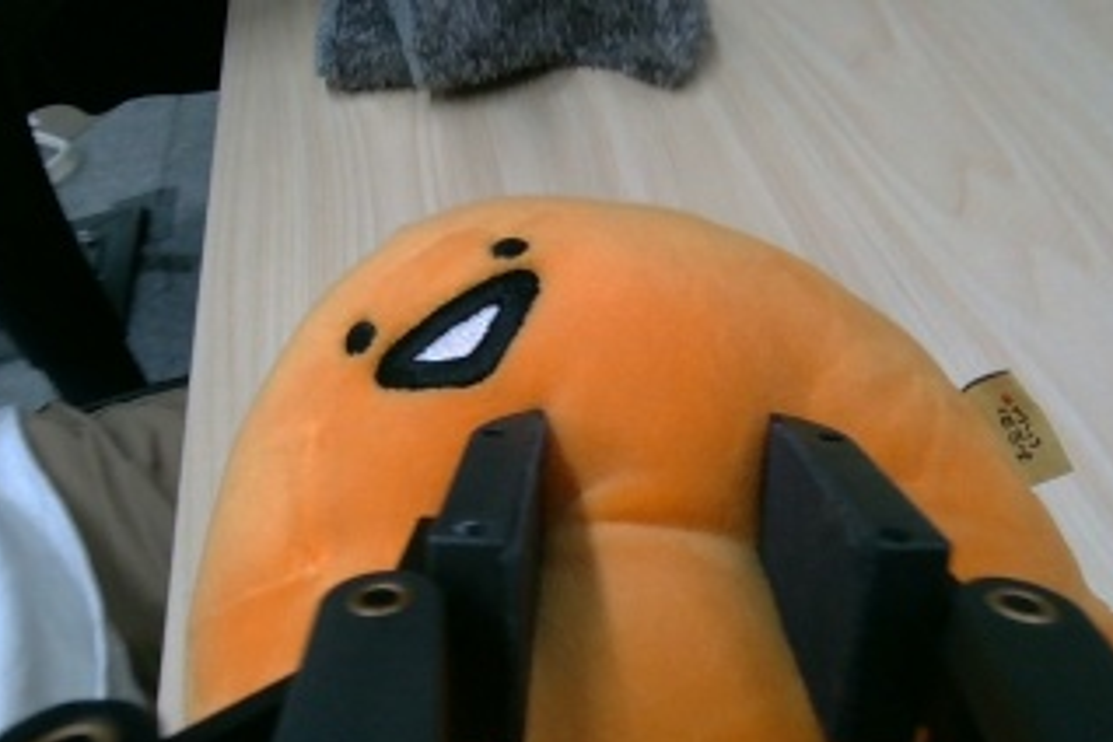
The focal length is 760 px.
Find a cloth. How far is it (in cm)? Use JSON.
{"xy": [439, 43], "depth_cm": 26.9}
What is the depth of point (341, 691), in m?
0.056
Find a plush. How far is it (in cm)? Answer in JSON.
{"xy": [617, 316], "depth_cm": 11.2}
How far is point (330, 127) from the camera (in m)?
0.290
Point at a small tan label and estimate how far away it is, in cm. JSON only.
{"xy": [995, 393], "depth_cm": 18.6}
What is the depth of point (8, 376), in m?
1.165
